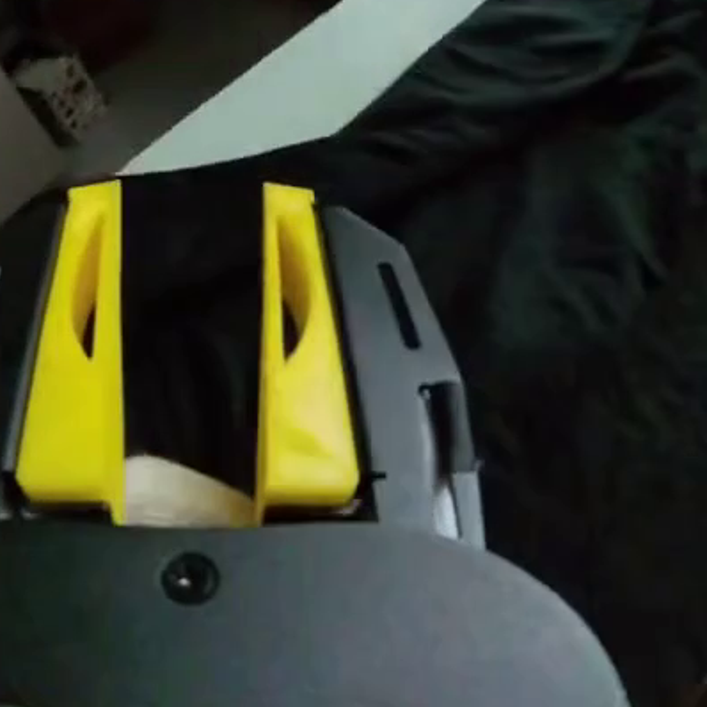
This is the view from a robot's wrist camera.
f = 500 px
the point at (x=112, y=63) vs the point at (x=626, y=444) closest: The point at (x=626, y=444).
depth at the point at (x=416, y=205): 27.6 cm.
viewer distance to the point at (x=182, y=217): 25.4 cm.
